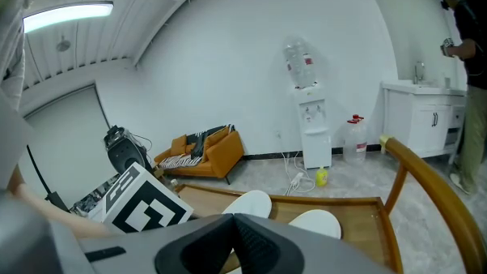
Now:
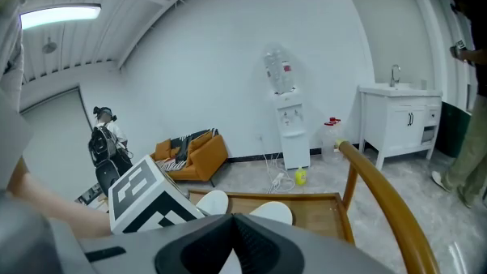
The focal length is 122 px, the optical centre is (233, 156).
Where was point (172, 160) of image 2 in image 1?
[188, 156]
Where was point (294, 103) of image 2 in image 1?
[317, 98]
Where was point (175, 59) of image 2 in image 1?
[191, 54]
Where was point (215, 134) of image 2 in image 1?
[231, 131]
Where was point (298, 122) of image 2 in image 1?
[320, 119]
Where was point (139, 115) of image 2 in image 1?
[155, 111]
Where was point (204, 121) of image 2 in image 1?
[220, 117]
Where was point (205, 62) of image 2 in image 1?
[221, 57]
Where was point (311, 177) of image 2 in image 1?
[332, 178]
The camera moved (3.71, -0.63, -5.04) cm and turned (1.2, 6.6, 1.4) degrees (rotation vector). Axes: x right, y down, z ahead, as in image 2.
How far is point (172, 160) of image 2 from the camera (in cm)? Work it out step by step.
Match in image 1: (188, 156)
Lens distortion: small
Without the rotation = (188, 156) rotated by (-1.2, -6.6, -1.4) degrees = (171, 160)
Parallax in x = 171 - 172 = -1 px, too small to triangulate
Depth ~ 183.1 cm
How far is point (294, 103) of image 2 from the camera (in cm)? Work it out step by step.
Match in image 1: (317, 98)
Lens distortion: too large to triangulate
Depth ~ 102.4 cm
